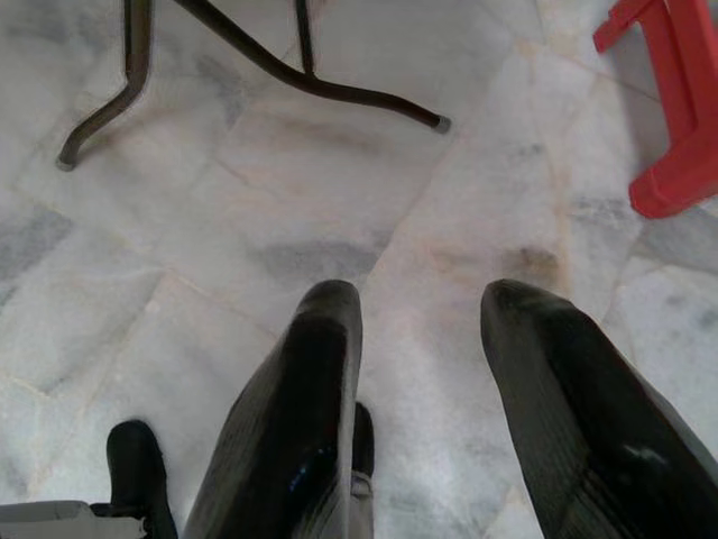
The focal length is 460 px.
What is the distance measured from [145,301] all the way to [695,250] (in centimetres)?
84.5

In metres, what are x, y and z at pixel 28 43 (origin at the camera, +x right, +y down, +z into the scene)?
(-0.625, -0.422, 0.850)

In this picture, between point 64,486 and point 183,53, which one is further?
point 183,53

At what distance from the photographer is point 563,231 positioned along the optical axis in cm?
70.3

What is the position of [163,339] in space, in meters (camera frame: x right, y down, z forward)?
(-0.297, 0.109, 0.681)

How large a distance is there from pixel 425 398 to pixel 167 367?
1.254ft

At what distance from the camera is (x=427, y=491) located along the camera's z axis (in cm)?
62.5

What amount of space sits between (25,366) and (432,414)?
61.4cm

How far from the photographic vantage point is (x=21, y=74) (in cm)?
83.2

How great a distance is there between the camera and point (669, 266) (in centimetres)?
68.6

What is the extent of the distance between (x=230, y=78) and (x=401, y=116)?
30.2 centimetres

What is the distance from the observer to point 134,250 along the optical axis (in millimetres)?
715

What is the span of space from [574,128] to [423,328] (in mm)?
415

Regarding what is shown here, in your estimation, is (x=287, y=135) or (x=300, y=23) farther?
(x=287, y=135)

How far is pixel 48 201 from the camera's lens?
745mm

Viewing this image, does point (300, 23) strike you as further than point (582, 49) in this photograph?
No

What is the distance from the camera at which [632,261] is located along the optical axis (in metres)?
0.69

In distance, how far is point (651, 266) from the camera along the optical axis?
2.259ft

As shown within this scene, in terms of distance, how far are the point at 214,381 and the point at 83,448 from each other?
20.9 centimetres

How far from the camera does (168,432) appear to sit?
2.132ft

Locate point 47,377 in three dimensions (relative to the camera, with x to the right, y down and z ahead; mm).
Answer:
(-469, 166, 677)
